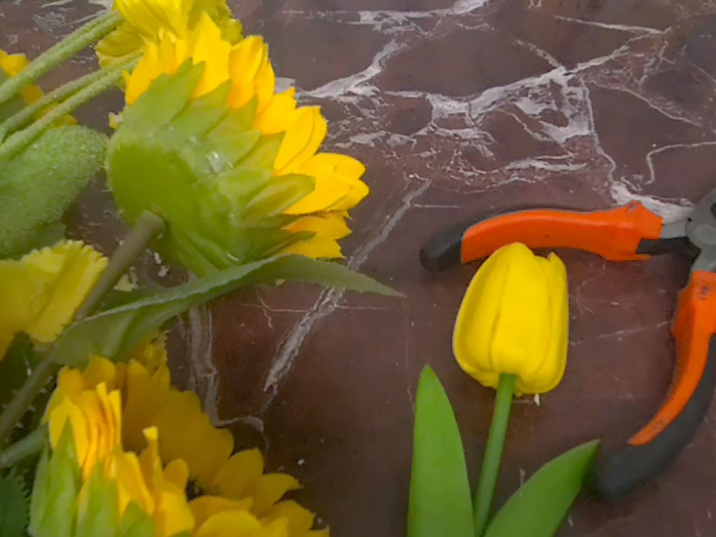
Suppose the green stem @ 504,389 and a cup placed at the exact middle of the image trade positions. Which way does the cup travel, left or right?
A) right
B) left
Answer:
A)
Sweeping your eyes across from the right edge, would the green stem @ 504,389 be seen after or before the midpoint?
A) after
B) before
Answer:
B)
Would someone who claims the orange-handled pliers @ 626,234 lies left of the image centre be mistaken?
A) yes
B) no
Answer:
A)
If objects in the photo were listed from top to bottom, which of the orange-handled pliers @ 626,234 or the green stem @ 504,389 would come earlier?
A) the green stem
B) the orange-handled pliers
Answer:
B)
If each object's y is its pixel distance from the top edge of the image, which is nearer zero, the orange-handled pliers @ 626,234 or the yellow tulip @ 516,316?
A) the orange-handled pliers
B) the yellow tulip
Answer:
A)
